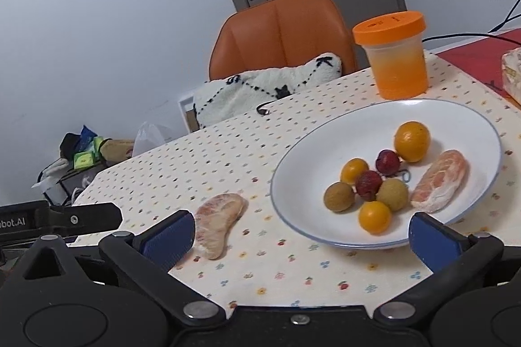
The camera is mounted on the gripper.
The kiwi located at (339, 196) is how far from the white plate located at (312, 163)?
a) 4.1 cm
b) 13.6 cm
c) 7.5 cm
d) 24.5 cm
c
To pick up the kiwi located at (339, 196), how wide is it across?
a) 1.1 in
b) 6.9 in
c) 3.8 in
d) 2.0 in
a
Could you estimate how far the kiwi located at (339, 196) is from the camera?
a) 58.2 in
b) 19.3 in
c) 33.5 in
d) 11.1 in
d
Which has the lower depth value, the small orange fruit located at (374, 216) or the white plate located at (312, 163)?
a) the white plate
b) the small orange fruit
b
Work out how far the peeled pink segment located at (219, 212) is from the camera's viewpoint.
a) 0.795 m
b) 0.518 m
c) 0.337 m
c
